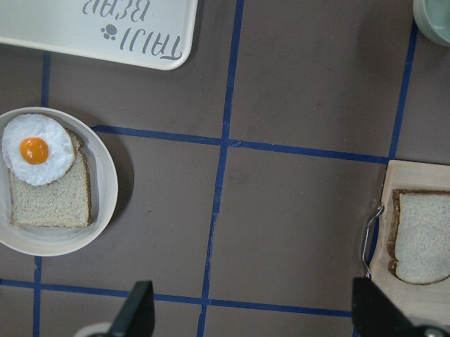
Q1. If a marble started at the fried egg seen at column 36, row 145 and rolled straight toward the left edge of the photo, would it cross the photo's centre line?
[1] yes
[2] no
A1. [2] no

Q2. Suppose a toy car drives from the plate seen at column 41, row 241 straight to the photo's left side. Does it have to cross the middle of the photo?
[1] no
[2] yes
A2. [1] no

